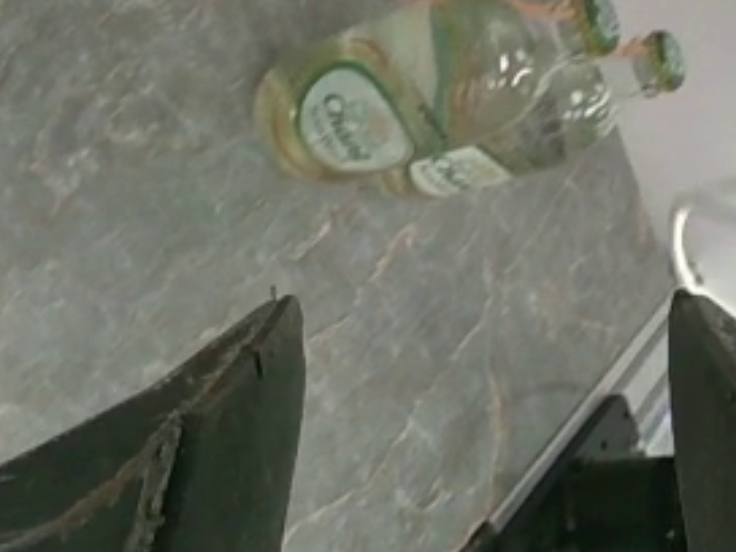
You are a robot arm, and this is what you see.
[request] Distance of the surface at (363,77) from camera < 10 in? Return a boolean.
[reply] False
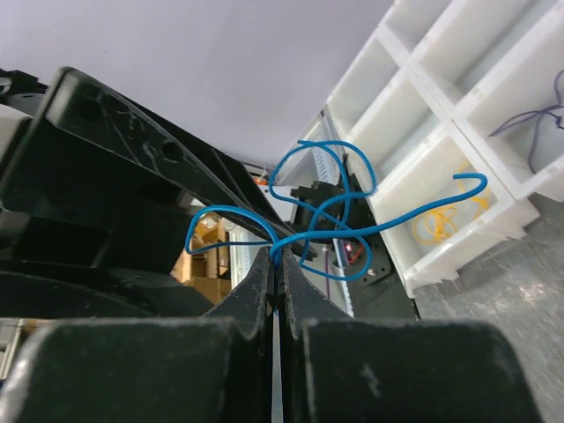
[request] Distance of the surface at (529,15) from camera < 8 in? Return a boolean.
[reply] False
